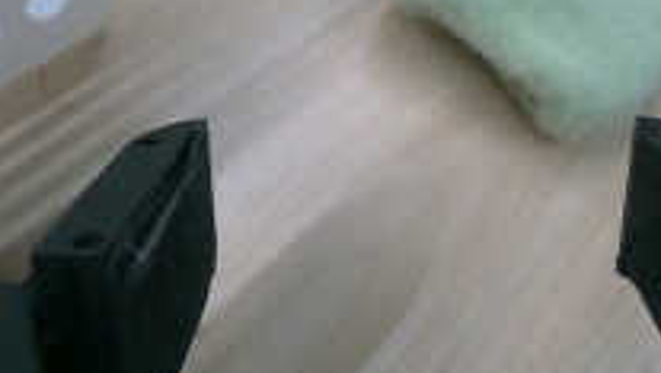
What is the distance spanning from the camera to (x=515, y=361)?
141 millimetres

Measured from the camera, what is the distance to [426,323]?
14.1 centimetres

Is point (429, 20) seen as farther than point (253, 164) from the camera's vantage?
Yes

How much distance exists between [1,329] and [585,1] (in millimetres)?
135

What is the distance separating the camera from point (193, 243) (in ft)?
0.300

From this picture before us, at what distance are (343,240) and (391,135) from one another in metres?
0.028

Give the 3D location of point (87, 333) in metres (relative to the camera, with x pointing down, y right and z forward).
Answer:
(0.014, -0.023, 0.069)

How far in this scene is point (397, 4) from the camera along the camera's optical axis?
17.3 centimetres

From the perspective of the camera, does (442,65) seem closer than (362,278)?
No

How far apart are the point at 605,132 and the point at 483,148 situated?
0.034 metres

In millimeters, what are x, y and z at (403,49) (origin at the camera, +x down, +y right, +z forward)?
(-34, 18, 167)

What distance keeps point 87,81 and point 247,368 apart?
69 mm

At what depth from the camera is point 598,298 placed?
15.0cm

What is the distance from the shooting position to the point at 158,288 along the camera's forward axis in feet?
0.256

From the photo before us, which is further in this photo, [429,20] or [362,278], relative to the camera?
[429,20]

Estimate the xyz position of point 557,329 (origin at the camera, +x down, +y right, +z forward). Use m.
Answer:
(0.030, 0.047, 0.145)

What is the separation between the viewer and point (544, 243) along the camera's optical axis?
152 mm

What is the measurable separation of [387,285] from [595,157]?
6.2 centimetres

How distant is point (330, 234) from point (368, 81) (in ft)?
0.129

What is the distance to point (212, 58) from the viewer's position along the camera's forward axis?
0.515 ft

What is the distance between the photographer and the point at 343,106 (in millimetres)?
158
